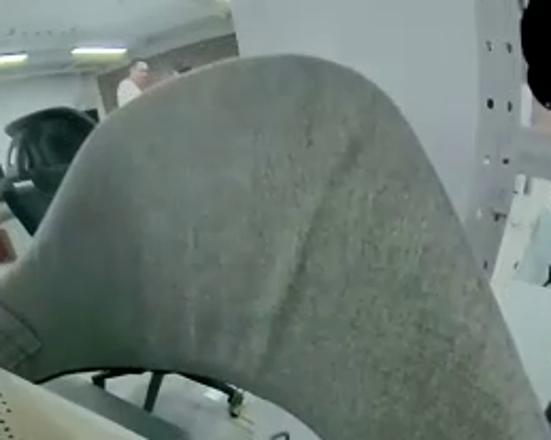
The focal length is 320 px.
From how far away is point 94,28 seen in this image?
4305 mm

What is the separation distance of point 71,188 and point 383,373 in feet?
0.947

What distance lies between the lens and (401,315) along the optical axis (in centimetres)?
17.7

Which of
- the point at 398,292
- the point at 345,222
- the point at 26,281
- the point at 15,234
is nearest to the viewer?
the point at 398,292

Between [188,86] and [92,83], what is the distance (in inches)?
238.32

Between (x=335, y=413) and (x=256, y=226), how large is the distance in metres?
0.144

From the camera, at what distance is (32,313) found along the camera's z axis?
24.0 cm

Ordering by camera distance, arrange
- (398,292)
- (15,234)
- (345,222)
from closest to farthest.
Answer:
(398,292) → (345,222) → (15,234)

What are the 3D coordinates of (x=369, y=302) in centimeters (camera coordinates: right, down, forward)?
(5.5, 4.5, 19.5)

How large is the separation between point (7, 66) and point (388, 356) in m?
5.366

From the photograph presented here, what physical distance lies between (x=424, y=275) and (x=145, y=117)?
23.3cm

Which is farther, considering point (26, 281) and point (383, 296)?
point (26, 281)

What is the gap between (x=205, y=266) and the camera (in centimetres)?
26.3

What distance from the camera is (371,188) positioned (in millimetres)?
198

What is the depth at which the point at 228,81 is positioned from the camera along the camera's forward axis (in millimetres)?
251

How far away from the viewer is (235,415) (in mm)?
1066

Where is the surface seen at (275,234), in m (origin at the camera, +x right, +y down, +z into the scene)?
(0.000, 0.010, 0.240)

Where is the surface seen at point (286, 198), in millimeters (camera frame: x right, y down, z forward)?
(7, -14, 234)

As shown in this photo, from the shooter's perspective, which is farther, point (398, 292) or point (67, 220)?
point (67, 220)

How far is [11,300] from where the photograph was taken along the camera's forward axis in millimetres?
228

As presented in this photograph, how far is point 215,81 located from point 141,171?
9.3cm

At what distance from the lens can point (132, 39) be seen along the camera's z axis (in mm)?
4909

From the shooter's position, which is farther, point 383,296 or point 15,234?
point 15,234
